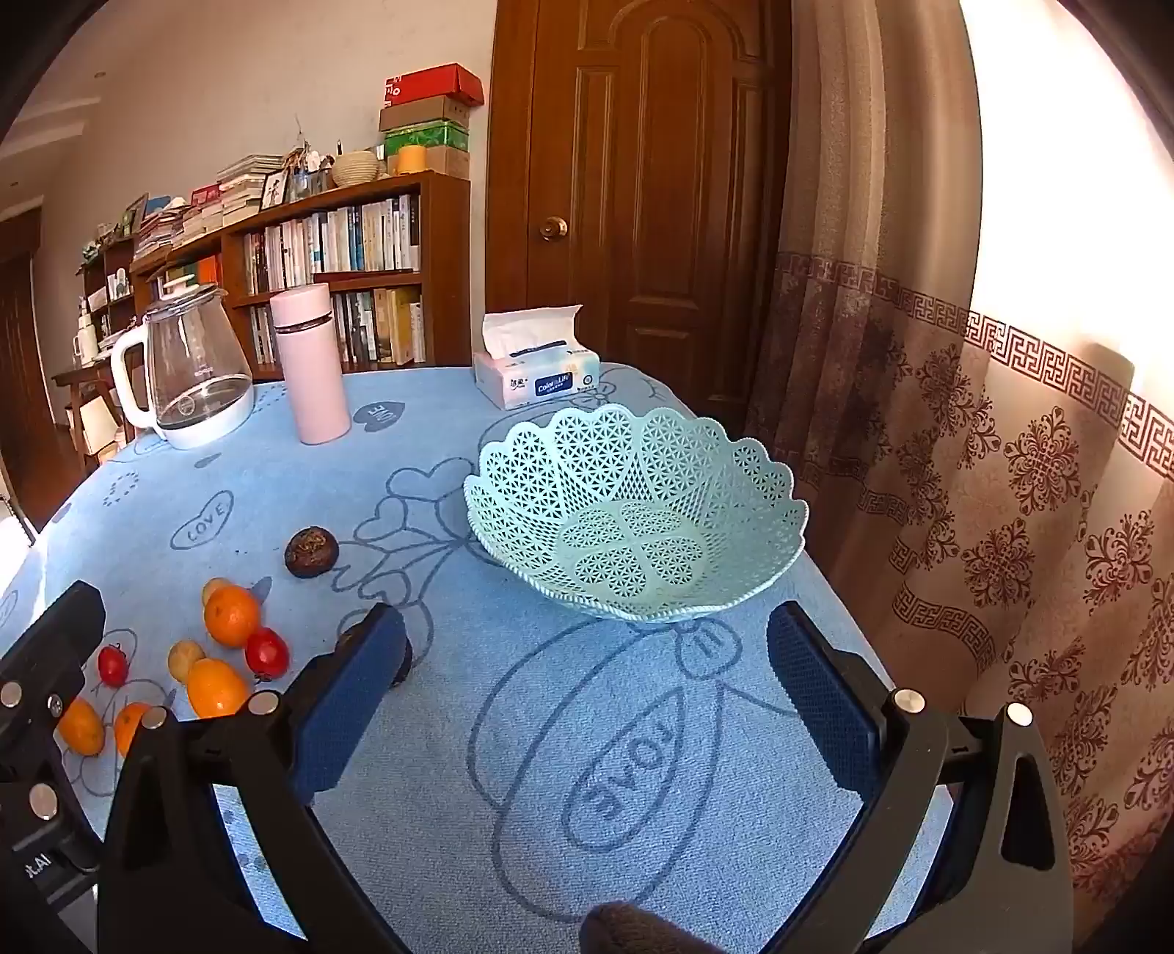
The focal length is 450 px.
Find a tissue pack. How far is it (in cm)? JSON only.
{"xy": [536, 375], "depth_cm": 48.8}
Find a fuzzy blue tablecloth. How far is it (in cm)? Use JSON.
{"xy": [514, 771], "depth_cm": 17.2}
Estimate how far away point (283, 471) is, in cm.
36.8
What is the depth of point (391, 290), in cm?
105.3
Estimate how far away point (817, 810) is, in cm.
14.3
